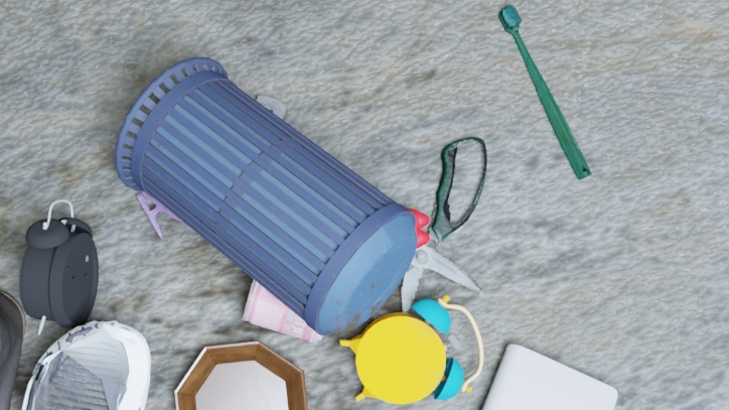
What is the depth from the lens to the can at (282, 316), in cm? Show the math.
Opposite edges: (251, 283), (322, 339)
Physical span parallel to the image plane ≈ 8.5 cm
Span in pixels = sqrt((322 - 251)^2 + (339 - 283)^2) = 90 px
Focal length ≈ 920 px
Distance from the camera = focal length * physical span / span in pixels = 920 * 8.5 / 90 = 86.9 cm
